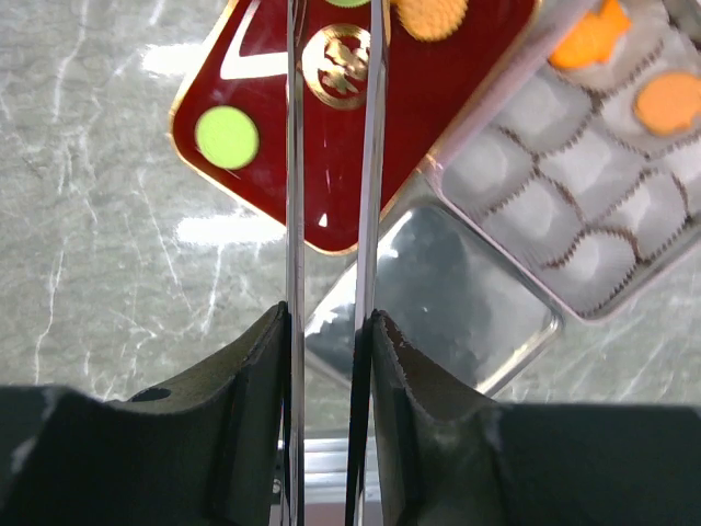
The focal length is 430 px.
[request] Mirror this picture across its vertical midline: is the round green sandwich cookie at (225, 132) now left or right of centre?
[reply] right
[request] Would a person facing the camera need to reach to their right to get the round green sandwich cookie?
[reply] yes
